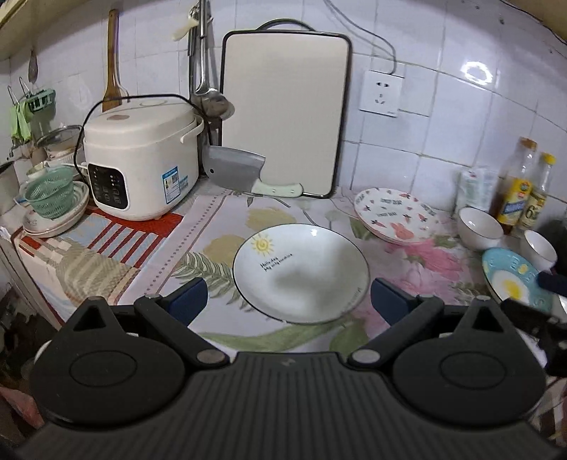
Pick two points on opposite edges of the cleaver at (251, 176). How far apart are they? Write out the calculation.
True size ≈ 8.9 cm
Edge pixels: (248, 192), (256, 154)
Size in the image = sqrt((256 - 248)^2 + (192 - 154)^2) = 39 px
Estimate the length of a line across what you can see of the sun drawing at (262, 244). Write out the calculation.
True size ≈ 3.9 cm
Edge pixels: (254, 236), (270, 252)
Size in the image = sqrt((270 - 254)^2 + (252 - 236)^2) = 23 px
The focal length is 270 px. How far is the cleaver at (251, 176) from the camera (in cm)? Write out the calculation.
Depth = focal length * true size / size in the image = 270 * 8.9 / 39 = 61.6 cm
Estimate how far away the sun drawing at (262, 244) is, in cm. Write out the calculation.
Depth = focal length * true size / size in the image = 270 * 3.9 / 23 = 45.8 cm
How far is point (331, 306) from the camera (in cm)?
36.7
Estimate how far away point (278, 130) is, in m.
0.558
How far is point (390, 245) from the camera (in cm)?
48.4
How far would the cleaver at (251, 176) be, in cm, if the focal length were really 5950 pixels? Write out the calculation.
Depth = focal length * true size / size in the image = 5950 * 8.9 / 39 = 1357.8 cm
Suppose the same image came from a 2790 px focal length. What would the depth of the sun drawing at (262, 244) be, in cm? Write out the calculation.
Depth = focal length * true size / size in the image = 2790 * 3.9 / 23 = 473.1 cm
